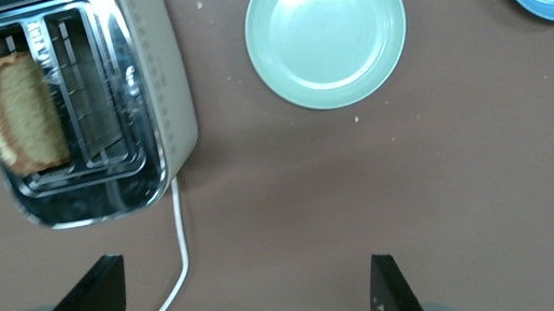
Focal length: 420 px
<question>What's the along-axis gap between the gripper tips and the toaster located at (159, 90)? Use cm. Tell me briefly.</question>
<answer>About 24.8 cm, forward only.</answer>
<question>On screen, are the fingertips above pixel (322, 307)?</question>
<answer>Yes.</answer>
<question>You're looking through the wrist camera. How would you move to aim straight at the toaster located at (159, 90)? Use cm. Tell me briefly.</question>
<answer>10.3 cm left and 5.5 cm up, roughly.</answer>
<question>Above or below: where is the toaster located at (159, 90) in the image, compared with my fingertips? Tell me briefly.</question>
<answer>The toaster located at (159, 90) appears above the fingertips in the image.</answer>
